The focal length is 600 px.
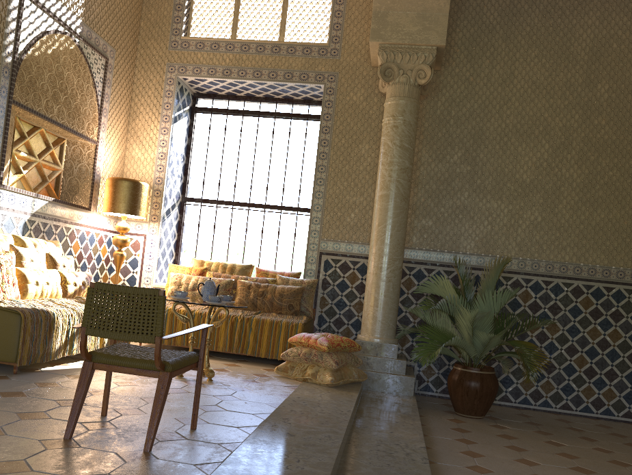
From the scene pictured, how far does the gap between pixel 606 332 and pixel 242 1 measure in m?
8.89

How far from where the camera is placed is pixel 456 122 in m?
10.8

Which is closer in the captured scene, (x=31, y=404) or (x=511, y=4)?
(x=31, y=404)

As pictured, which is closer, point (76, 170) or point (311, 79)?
point (76, 170)

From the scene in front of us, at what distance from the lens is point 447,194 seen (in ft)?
35.1

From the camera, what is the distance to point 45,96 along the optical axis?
885 cm

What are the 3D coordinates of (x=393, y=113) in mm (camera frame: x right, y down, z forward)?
(1272, -2022, 10024)

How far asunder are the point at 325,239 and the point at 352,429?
188 inches

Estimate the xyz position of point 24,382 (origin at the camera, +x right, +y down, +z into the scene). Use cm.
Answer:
(-309, 153, 630)

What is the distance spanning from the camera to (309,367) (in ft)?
27.4

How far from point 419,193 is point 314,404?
5103 millimetres

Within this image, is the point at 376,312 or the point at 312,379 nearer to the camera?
the point at 312,379

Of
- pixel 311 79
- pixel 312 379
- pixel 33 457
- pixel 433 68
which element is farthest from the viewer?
pixel 311 79

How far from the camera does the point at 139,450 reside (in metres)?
4.43

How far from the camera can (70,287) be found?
8477 mm

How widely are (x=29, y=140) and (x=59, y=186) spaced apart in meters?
1.09

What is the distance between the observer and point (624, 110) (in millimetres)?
10447

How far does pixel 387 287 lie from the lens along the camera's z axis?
9.77 meters

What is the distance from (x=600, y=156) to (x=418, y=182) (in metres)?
3.07

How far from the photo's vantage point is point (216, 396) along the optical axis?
21.8 feet

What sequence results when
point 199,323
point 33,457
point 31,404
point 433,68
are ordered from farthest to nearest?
point 433,68 > point 199,323 > point 31,404 > point 33,457

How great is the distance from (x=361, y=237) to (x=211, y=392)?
4.79 meters

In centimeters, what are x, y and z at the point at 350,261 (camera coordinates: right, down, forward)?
(62, 42, 1081)
